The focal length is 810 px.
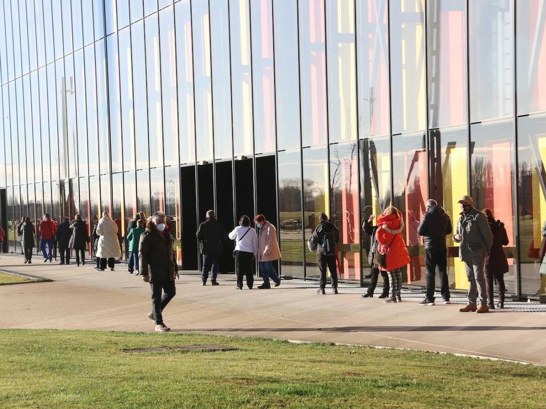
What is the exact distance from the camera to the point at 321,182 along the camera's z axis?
65.2ft

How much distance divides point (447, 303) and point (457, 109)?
405cm

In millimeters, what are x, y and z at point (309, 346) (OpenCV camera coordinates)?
(443, 1718, 9838)

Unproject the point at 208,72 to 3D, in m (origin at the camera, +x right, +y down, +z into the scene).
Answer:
(-1.93, -3.95, 24.31)

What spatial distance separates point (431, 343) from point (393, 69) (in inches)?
350

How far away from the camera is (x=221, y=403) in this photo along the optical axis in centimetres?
628

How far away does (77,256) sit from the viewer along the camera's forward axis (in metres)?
28.7

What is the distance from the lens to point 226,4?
23.3 metres

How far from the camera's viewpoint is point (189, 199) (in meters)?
25.6

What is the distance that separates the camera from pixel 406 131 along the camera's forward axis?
17241 mm

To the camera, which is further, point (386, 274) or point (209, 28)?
point (209, 28)

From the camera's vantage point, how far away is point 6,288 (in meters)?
19.8

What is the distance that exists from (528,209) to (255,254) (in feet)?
24.7

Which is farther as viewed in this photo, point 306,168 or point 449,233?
point 306,168

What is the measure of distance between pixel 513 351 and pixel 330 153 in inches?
421

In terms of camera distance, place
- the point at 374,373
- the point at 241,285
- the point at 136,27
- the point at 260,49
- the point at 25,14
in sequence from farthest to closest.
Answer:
the point at 25,14 > the point at 136,27 > the point at 260,49 > the point at 241,285 > the point at 374,373

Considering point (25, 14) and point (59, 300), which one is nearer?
point (59, 300)

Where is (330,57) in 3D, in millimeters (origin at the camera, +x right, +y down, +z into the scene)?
(1372, -3528, 19481)

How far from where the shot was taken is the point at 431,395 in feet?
21.6

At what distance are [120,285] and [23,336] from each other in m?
9.20

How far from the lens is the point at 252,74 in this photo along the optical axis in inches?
877

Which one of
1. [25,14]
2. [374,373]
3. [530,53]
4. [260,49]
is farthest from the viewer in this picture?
[25,14]

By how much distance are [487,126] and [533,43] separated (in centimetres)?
174
